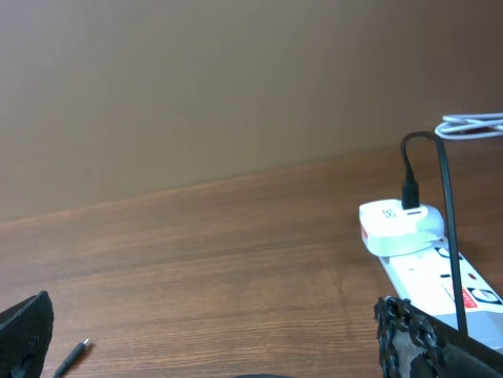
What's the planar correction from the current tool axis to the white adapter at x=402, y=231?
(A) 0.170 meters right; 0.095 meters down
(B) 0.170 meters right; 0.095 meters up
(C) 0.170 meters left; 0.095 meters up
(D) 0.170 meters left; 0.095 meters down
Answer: (A)
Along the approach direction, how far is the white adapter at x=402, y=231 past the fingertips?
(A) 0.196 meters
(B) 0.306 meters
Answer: (A)
